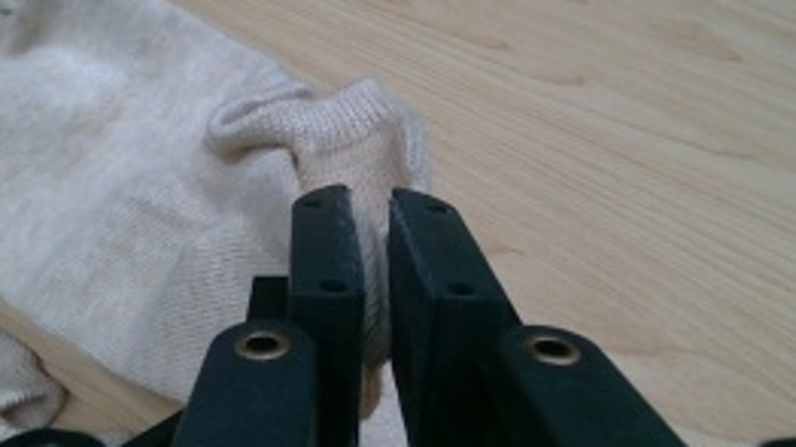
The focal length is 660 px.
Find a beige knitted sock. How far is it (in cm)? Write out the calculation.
Location: (89, 138)
Opposite edges: (19, 308), (165, 0)
Span in the image = sqrt((165 - 19)^2 + (308 - 0)^2) = 341 px
True span: about 8.0 cm
Depth = focal length * true span / span in the image = 660 * 8.0 / 341 = 15.5 cm
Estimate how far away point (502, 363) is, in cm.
7.0
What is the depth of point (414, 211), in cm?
9.7
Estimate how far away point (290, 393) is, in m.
0.064
